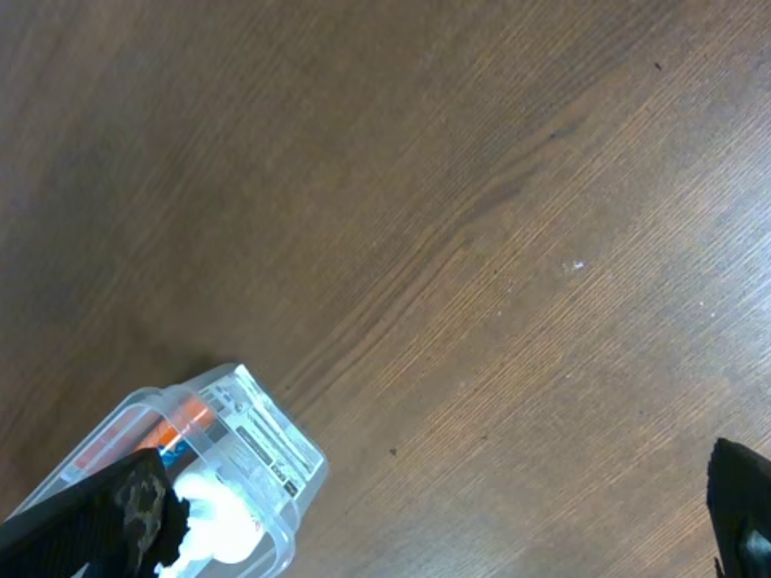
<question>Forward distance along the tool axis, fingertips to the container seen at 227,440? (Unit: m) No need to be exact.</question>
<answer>That'd be 0.18 meters.</answer>
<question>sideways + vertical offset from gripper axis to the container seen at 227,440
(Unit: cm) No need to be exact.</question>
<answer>Shift 12 centimeters left and 15 centimeters down.</answer>
